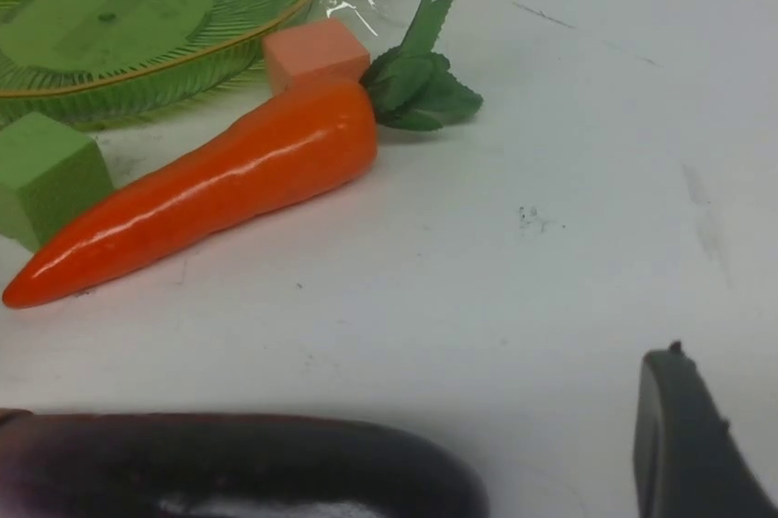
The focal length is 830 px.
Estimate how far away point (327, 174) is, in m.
0.313
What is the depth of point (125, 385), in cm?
26.7
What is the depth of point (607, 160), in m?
0.338
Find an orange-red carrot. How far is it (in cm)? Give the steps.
Position in the image: (295, 147)
Opposite edges: (38, 251), (374, 113)
Size in the image = √((374 − 38)² + (251 − 113)²) = 363 px
Physical size ≈ 12.8 cm
Depth = focal length × physical size / size in the image = 830 × 12.8 / 363 = 29.3 cm
